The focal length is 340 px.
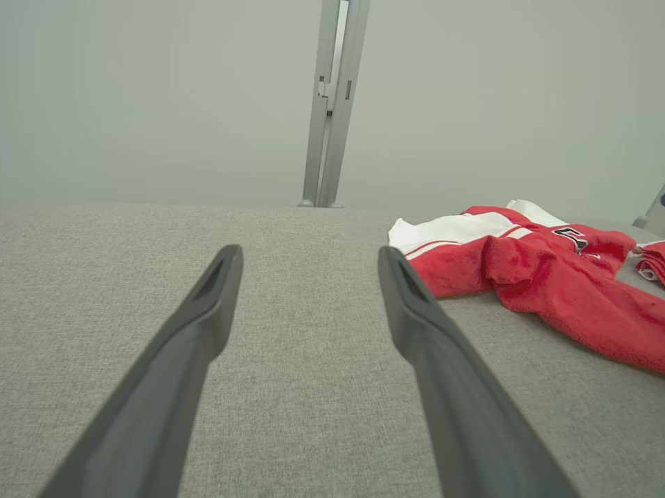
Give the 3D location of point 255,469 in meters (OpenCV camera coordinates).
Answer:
(-0.040, 0.115, 0.173)

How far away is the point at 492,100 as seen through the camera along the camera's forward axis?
28.74 inches

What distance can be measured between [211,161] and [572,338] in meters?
0.644

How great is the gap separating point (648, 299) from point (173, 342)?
37.1 cm

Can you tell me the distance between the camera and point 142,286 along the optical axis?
0.263m

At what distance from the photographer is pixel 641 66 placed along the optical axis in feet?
2.495

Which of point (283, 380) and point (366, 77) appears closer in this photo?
point (283, 380)

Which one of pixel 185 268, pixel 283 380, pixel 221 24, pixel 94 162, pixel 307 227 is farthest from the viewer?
pixel 94 162

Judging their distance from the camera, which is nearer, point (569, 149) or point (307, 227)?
point (307, 227)

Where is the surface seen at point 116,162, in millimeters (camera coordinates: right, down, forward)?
(-435, -176, 634)

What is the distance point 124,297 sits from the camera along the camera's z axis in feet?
0.821

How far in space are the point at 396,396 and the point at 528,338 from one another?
0.136 metres

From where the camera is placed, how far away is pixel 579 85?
0.754m

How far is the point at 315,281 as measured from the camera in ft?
0.996

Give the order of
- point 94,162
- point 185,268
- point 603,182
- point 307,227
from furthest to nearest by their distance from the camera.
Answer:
point 603,182 → point 94,162 → point 307,227 → point 185,268

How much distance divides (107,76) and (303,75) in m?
0.357

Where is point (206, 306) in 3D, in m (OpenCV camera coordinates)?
(-0.029, 0.013, 0.076)

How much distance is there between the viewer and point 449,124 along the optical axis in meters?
0.739

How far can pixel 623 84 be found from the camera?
0.775m

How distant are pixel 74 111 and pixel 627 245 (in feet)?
2.808

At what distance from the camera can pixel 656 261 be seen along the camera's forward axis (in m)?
0.408

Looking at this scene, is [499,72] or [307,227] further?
[499,72]

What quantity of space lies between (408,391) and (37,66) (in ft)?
2.482
